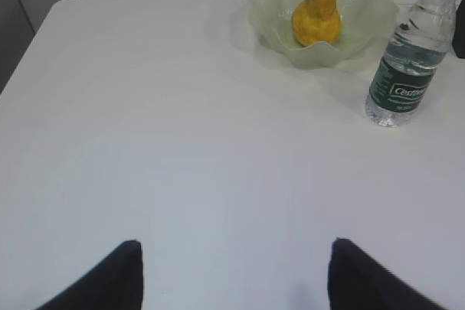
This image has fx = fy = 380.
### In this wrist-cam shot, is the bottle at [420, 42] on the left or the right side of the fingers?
Right

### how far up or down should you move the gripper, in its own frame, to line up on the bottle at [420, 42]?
Up: 53 millimetres

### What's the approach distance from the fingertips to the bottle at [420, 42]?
Around 297 millimetres

